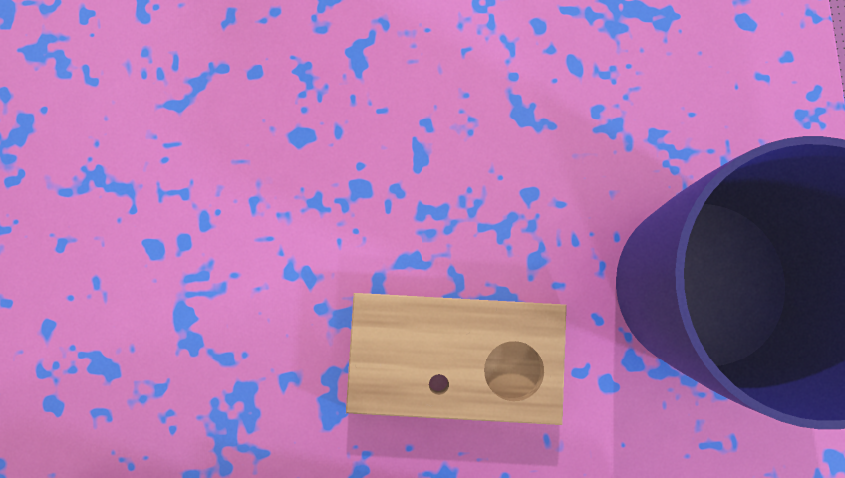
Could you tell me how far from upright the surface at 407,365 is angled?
roughly 90 deg
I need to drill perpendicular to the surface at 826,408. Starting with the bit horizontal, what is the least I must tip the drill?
roughly 3 deg
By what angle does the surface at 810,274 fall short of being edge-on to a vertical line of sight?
roughly 7 deg
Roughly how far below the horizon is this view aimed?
roughly 85 deg
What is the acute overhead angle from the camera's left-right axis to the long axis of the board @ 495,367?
roughly 3 deg
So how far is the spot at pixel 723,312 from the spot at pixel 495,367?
roughly 3 inches
